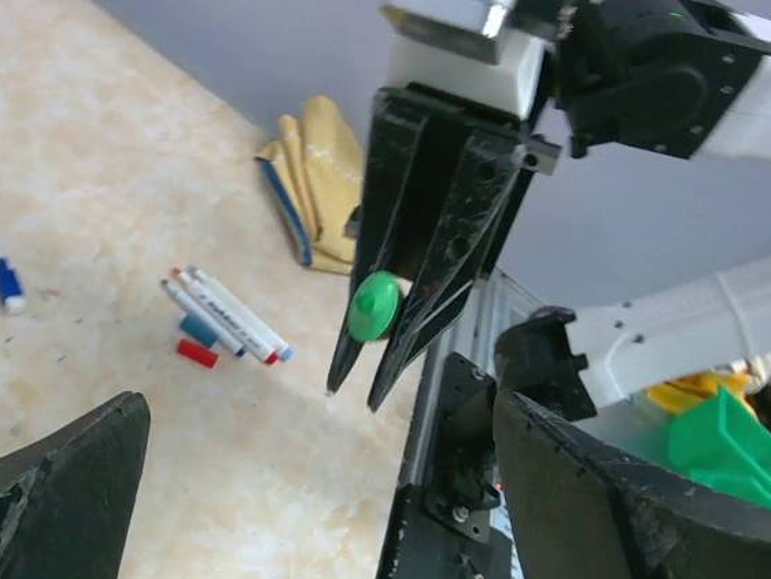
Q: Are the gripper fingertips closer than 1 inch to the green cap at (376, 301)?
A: no
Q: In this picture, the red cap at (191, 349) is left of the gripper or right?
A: left
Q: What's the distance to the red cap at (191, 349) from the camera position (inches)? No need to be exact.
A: 18 inches
